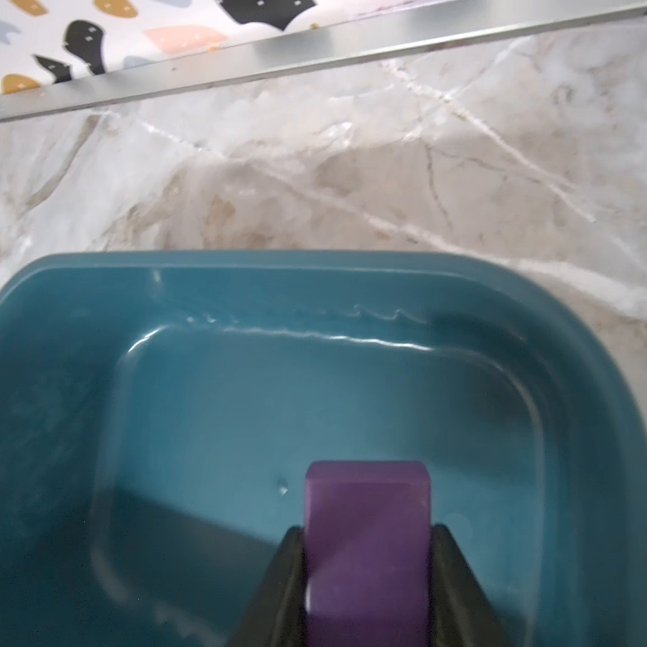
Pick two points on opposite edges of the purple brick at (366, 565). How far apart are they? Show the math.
True size ≈ 2.6 cm
Edge pixels: (306, 565), (428, 565)
Apparent size = 428 - 306 = 122 px
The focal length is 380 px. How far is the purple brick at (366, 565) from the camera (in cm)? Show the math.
Depth = focal length * true size / apparent size = 380 * 2.6 / 122 = 8.1 cm
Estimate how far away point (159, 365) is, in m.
0.19
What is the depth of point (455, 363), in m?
0.15
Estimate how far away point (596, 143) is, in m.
0.15
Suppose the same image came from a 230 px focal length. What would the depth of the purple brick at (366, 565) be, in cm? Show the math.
Depth = focal length * true size / apparent size = 230 * 2.6 / 122 = 4.9 cm
